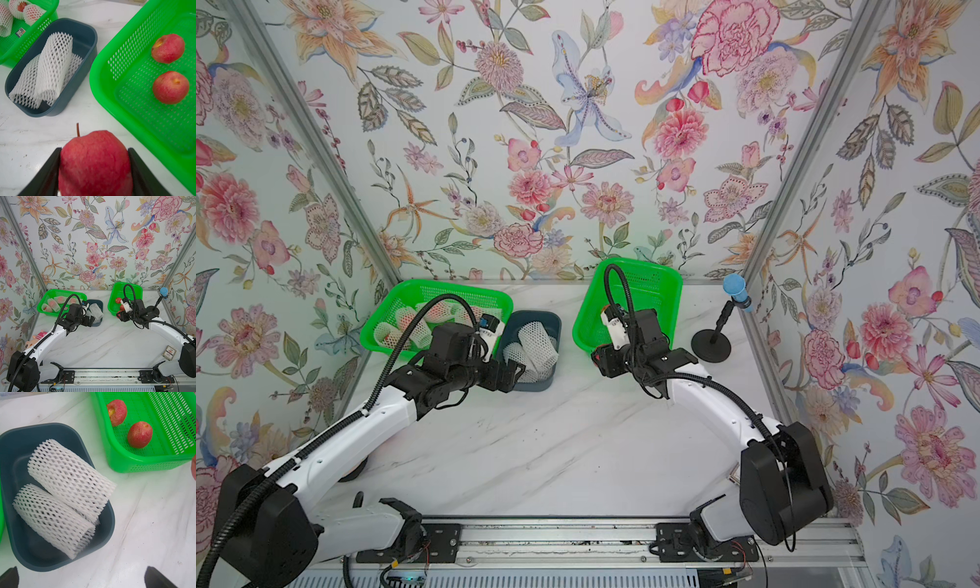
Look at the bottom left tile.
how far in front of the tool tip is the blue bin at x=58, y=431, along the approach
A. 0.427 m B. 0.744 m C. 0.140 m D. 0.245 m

D

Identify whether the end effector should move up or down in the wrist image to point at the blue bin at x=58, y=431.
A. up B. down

A

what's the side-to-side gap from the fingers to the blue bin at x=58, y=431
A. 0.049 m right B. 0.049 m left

B

